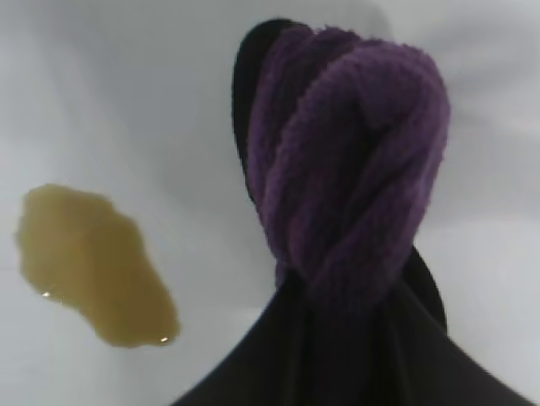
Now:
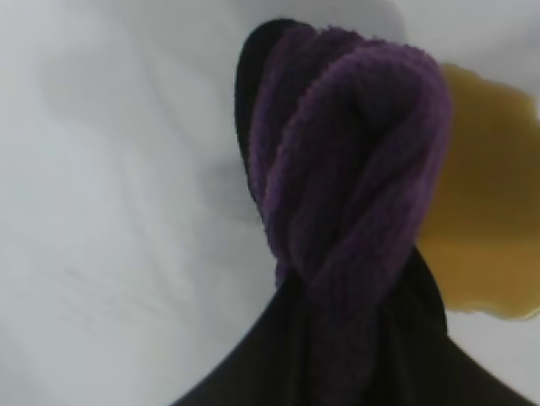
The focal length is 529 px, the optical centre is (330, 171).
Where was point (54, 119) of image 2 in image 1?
out of view
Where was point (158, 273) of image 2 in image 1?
out of view
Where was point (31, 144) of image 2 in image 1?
out of view
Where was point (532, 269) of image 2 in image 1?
[140, 296]
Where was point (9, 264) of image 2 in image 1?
out of view
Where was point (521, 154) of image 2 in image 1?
[100, 218]
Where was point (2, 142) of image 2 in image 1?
out of view
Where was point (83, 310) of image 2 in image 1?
out of view
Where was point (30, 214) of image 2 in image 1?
out of view
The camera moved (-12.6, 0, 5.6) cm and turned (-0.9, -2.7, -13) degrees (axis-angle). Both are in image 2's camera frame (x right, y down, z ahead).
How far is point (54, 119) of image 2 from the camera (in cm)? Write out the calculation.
Same point in image 1: out of view, so can't triangulate
Depth by eye ≈ 20.5 cm
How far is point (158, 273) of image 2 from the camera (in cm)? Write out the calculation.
Same point in image 1: out of view, so can't triangulate
Depth by eye ≈ 20.4 cm
